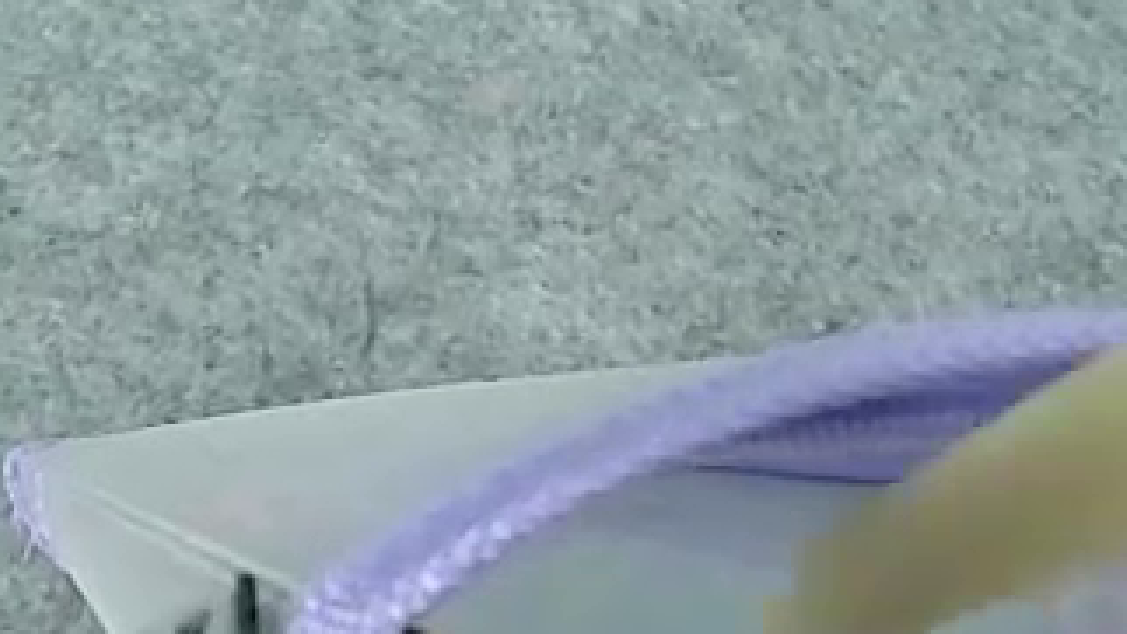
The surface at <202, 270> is 0.0 cm above the table.
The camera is 29.6 cm above the table.
